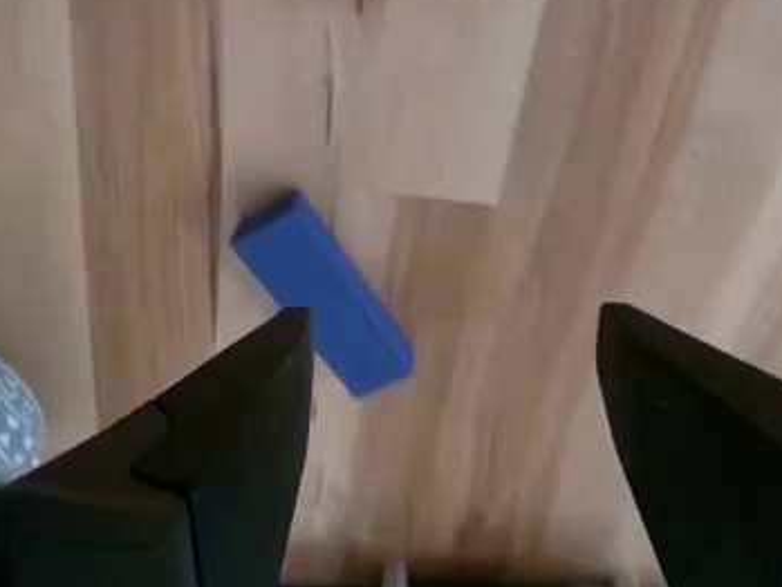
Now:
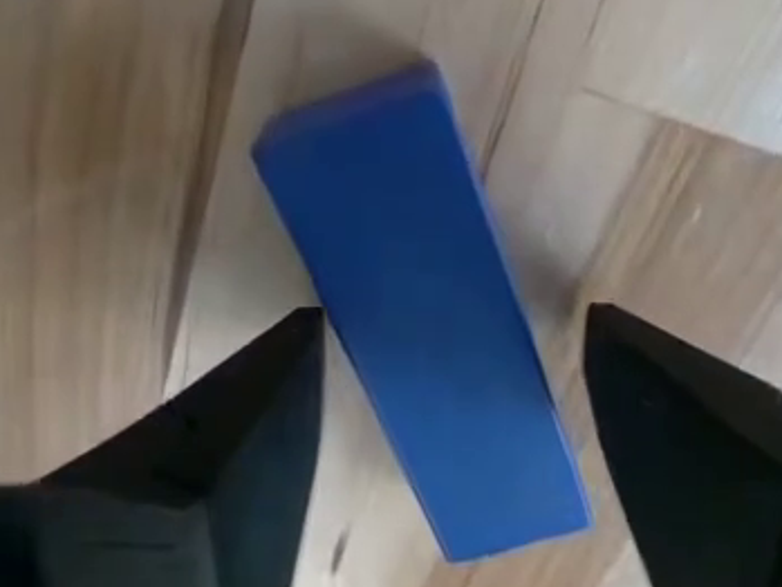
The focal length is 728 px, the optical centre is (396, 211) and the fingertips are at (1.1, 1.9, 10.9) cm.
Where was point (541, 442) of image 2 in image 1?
[378, 342]
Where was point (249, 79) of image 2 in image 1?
[226, 208]
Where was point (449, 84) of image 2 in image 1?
[308, 196]
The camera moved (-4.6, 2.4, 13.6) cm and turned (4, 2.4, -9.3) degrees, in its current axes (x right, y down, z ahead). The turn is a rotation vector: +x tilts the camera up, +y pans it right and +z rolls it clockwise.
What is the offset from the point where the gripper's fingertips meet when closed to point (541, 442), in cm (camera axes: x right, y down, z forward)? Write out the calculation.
Same point in image 1: (378, 342)
Lens distortion: small
With the camera's turn undone = (378, 342) rotated by (-4, -2.4, 9.3) degrees = (322, 388)
Disparity in x = 322 − 541 = -219 px
Pixels from centre = 322 − 396 = -74 px
Depth = (focal length × move right − pixels from centre × move ahead) / disparity = (728 × (-4.6) − (-74) × 13.6) / (-219) = (-3348.8 − (-1006.4)) / (-219) = -2342.4 / (-219) = 10.7 cm
Right of the camera = (x − centre x) × depth / focal length = (541 − 396) × 10.7 / 728 = 2.1 cm
Down from the camera = (y − centre y) × depth / focal length = (442 − 211) × 10.7 / 728 = 3.4 cm
From the fingertips = (right, down, depth) − fingertips = (2.1, 3.4, 10.7) − (1.1, 1.9, 10.9) = (1.0, 1.5, -0.2) cm
Between the fingers? maybe
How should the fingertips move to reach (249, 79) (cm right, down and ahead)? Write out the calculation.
Same point in image 1: (226, 208)
Lens distortion: small
With the camera's turn undone = (226, 208) rotated by (-4, -2.4, 9.3) degrees = (192, 229)
Disparity in y = 229 − 79 = 150 px
Pixels from centre = 229 − 211 = 18 px
Depth = (focal length × move down − pixels from centre × move ahead) / disparity = (728 × 2.4 − 18 × 13.6) / 150 = (1747.2 − 244.8) / 150 = 1502.4 / 150 = 10.0 cm
Right of the camera = (x − centre x) × depth / focal length = (249 − 396) × 10.0 / 728 = -2.0 cm
Down from the camera = (y − centre y) × depth / focal length = (79 − 211) × 10.0 / 728 = -1.8 cm
From the fingertips = (right, down, depth) − fingertips = (-2.0, -1.8, 10.0) − (1.1, 1.9, 10.9) = (-3.1, -3.7, -0.9) cm
Between the fingers? no
